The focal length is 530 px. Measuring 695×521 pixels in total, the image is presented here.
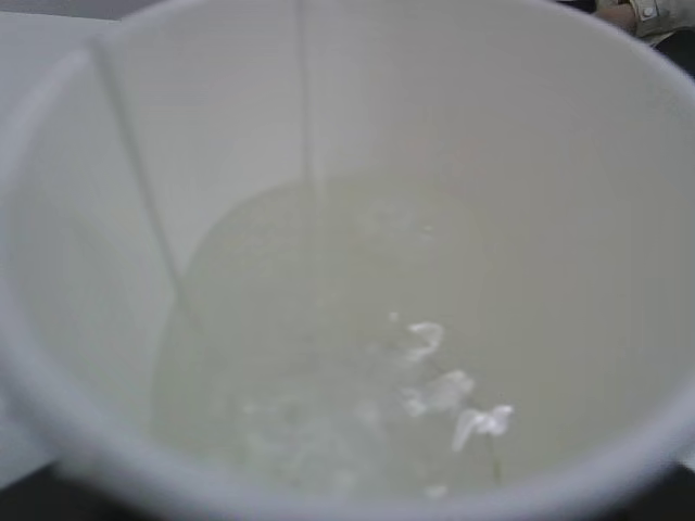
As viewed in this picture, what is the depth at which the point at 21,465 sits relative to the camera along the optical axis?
192 millimetres
